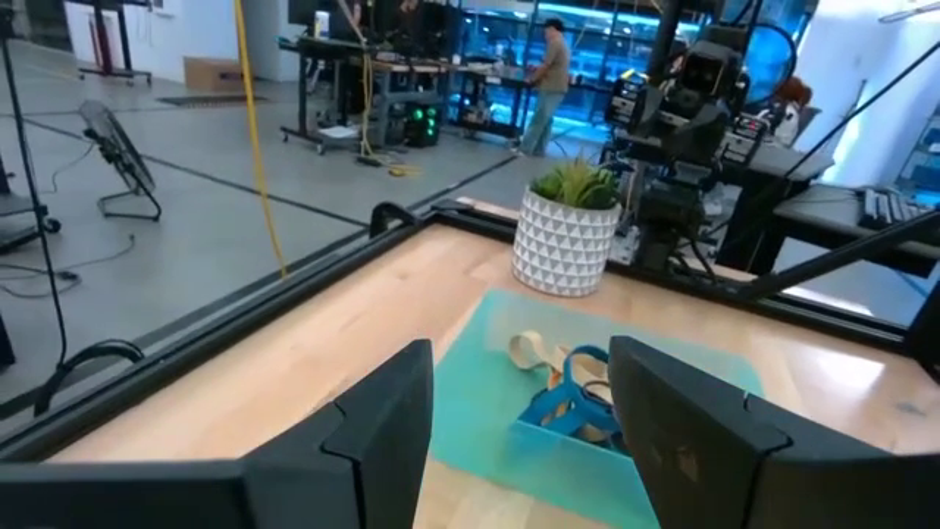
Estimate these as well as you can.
Sideways and up-down adjustment to point the claw at the shallow translucent teal plastic bin at (x=573, y=475)? Use a full sentence.
Answer: For a straight-on approach to the shallow translucent teal plastic bin at (x=573, y=475), shift the end effector 0.057 metres to the right and 0.186 metres down.
Quick check: fingertips to the shallow translucent teal plastic bin at (x=573, y=475), along the approach axis, how far? Use a full sentence.
Answer: The approach-axis offset between the TCP and the shallow translucent teal plastic bin at (x=573, y=475) is 0.158 metres.
